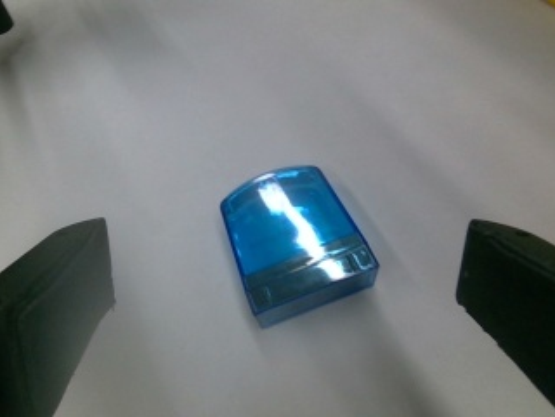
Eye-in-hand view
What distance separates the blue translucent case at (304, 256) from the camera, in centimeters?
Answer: 14.3 centimeters
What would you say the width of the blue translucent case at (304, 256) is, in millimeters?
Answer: 48 millimeters
